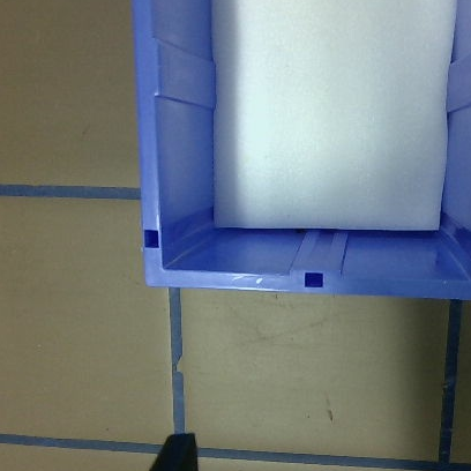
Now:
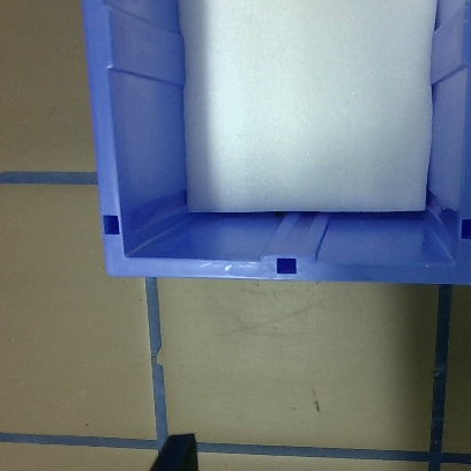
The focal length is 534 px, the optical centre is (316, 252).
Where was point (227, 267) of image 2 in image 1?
[258, 280]
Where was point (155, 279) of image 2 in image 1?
[178, 290]
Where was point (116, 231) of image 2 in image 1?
[155, 245]
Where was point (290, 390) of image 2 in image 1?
[305, 399]
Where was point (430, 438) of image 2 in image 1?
[438, 448]
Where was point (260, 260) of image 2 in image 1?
[289, 274]
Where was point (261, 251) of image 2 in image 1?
[289, 265]
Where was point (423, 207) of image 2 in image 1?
[436, 226]
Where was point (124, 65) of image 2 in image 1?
[168, 92]
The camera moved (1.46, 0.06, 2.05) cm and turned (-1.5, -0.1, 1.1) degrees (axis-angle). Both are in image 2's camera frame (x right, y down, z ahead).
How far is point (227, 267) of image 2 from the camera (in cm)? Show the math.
Same point in image 1: (258, 280)
Lens distortion: small
Corrected for the turn = (258, 280) rotated by (1.5, 0.1, -1.1) degrees = (259, 267)
Shift in x = 259 - 227 = 32 px
Pixels from centre = 259 - 316 = -57 px
Depth = (focal length * move right - pixels from centre * move ahead) / shift = (534 * 1.46 - (-57) * 2.05) / 32 = (779.64 - (-116.85)) / 32 = 896.49 / 32 = 28.0 cm
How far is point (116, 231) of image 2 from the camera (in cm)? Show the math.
Same point in image 1: (155, 245)
Lens distortion: small
Corrected for the turn = (155, 245) rotated by (1.5, 0.1, -1.1) degrees = (156, 234)
Shift in x = 156 - 116 = 40 px
Pixels from centre = 156 - 316 = -160 px
Depth = (focal length * move right - pixels from centre * move ahead) / shift = (534 * 1.46 - (-160) * 2.05) / 40 = (779.64 - (-328)) / 40 = 1107.64 / 40 = 27.7 cm
